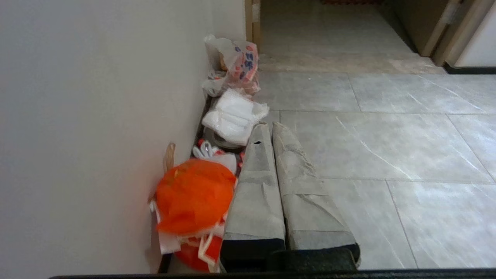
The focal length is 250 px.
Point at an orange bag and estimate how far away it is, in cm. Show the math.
Location: (195, 188)
Endpoints: (186, 235), (201, 159)
Apparent span = sqrt((201 - 186)^2 + (235 - 159)^2) = 77 px
Real span: about 20.2 cm
Distance from the camera = focal length * real span / apparent span = 250 * 20.2 / 77 = 65.6 cm
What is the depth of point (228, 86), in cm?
126.9
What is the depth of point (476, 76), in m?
1.446
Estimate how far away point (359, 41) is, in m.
1.803
